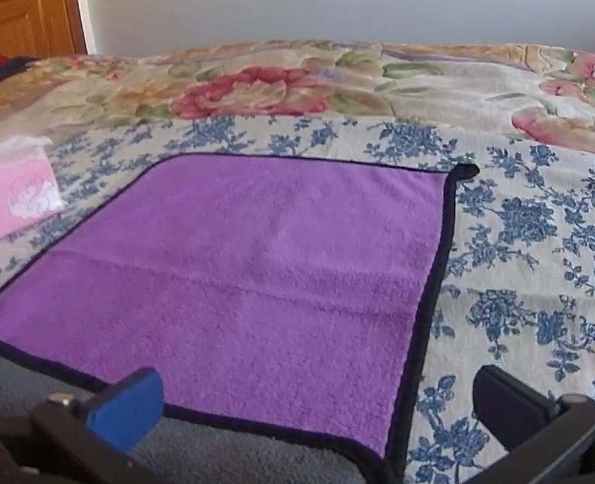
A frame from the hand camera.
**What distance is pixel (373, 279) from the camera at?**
The estimated depth of pixel (373, 279) from the camera is 27.0cm.

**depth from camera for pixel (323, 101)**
Pixel (323, 101) appears at a camera distance of 64.8cm.

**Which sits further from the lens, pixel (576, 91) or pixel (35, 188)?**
Between pixel (35, 188) and pixel (576, 91), the one lying at greater depth is pixel (576, 91).

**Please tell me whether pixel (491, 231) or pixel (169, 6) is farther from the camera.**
Ranking pixel (491, 231) and pixel (169, 6) by depth, the farther comes out as pixel (169, 6).

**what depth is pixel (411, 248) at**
Pixel (411, 248) appears at a camera distance of 30.2cm.

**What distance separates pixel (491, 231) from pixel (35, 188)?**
Pixel (491, 231) and pixel (35, 188) sit about 37.1cm from each other.

